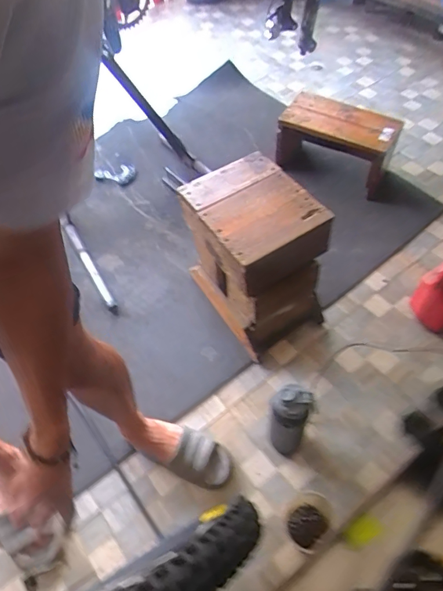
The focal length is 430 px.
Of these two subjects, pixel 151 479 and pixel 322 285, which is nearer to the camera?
pixel 151 479

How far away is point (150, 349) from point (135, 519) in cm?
46.8

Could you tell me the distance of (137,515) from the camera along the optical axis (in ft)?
3.479

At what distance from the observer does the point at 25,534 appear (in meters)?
0.988

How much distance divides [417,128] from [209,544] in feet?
5.696

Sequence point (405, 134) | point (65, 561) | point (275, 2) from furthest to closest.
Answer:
point (405, 134), point (275, 2), point (65, 561)

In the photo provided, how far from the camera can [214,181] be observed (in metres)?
1.092

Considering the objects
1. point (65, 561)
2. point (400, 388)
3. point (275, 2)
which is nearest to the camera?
point (65, 561)

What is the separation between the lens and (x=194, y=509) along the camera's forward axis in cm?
104.4

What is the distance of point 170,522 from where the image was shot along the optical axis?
1.034 m

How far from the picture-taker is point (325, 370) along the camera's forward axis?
1.240m

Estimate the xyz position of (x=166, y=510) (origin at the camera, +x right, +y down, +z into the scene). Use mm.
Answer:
(-135, 524, 1054)

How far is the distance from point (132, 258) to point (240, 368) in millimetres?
580

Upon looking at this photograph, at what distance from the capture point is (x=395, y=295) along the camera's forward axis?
135.1cm

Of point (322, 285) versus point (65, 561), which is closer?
point (65, 561)

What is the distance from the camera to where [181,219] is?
158.7 cm

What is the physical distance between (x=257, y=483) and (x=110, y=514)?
0.373 m

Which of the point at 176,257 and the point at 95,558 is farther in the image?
the point at 176,257

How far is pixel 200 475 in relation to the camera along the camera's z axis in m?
1.085

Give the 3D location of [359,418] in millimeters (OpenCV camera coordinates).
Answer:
(371, 332, 1163)

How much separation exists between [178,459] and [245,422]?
7.93 inches

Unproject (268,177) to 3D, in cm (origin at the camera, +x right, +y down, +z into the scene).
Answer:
(11.9, -29.8, 108.9)

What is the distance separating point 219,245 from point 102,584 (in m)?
0.814
